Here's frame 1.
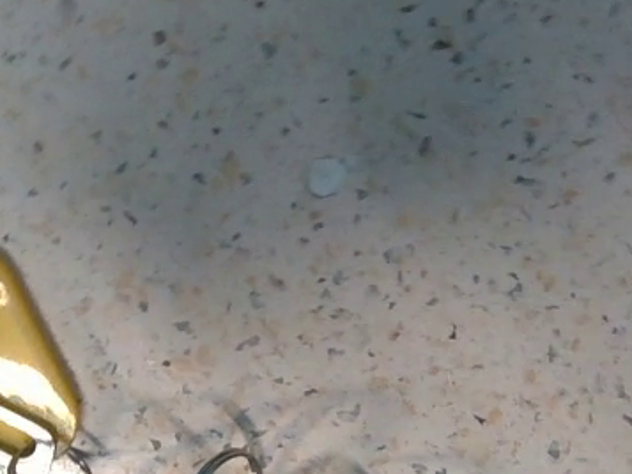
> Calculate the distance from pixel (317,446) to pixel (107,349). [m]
0.050 m
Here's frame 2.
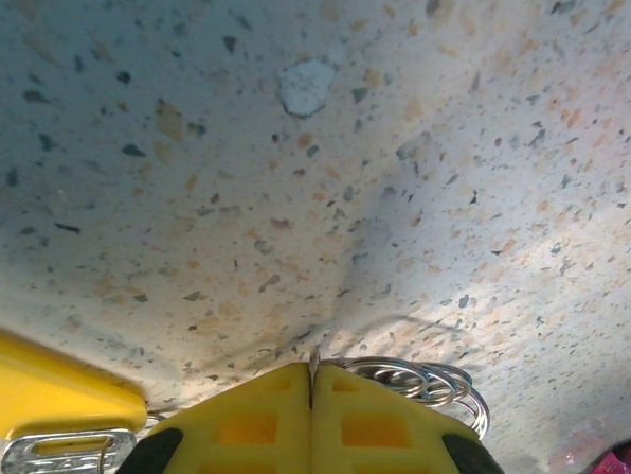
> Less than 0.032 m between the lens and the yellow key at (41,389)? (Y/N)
N
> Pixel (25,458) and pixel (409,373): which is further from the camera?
Pixel (409,373)
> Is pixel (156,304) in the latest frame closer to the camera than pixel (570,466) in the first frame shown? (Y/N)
Y
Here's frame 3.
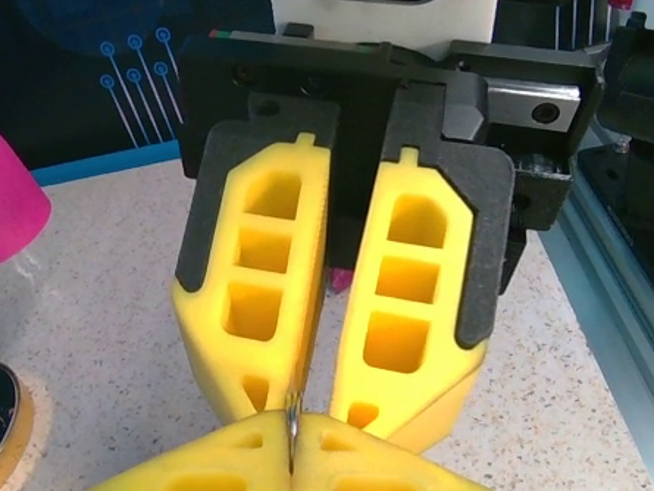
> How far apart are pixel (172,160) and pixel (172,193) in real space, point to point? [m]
0.075 m
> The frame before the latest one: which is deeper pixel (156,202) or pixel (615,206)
Pixel (615,206)
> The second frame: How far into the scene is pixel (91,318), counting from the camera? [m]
0.068 m
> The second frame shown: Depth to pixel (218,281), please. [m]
0.073 m
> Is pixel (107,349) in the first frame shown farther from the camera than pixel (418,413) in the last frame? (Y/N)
Y
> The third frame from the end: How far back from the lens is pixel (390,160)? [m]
0.137 m
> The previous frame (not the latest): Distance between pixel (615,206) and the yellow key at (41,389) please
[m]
0.129 m
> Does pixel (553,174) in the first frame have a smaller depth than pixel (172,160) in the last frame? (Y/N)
Y
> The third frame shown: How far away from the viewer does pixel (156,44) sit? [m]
0.669 m
